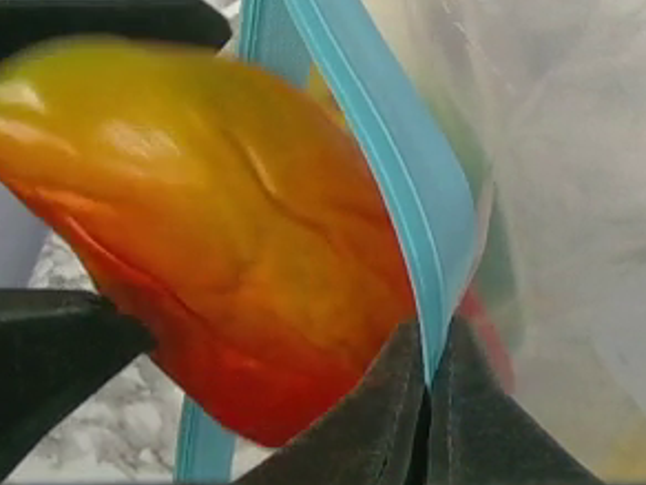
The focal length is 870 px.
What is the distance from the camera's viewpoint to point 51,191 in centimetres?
14.7

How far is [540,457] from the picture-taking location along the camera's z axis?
0.274ft

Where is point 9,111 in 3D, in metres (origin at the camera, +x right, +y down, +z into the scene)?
(-0.048, -0.021, 0.146)

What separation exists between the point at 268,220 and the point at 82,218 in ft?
0.097

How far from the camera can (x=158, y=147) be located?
5.55 inches

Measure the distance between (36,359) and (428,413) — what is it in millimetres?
68

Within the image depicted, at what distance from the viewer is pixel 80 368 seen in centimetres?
14.4

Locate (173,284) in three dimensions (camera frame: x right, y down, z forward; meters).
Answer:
(-0.023, 0.007, 0.145)

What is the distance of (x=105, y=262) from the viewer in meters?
0.149

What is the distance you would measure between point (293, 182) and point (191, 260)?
2.0 centimetres

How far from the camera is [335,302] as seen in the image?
0.144 m

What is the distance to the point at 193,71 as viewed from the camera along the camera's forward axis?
0.148 metres

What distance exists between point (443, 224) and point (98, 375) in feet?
0.198

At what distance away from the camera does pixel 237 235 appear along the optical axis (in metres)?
0.142

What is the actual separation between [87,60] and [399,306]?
0.212 feet

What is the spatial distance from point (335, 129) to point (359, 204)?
0.046 feet

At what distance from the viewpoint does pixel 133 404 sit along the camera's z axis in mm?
641

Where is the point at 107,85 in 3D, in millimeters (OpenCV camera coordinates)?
(-34, -25, 145)
